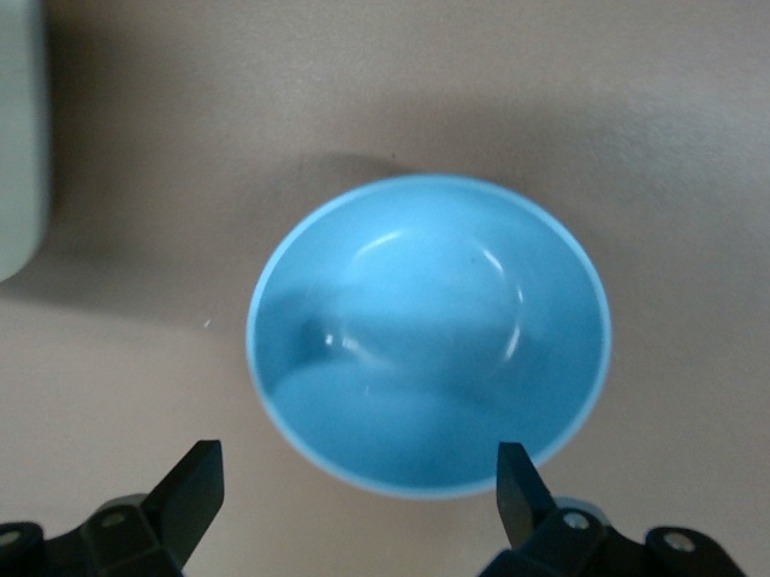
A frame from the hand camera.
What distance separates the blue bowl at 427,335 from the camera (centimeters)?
roughly 21.2cm
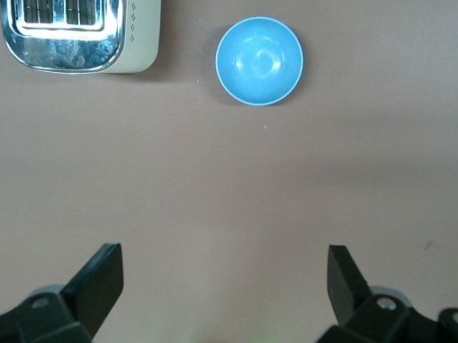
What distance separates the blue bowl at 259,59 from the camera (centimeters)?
roughly 57.6cm
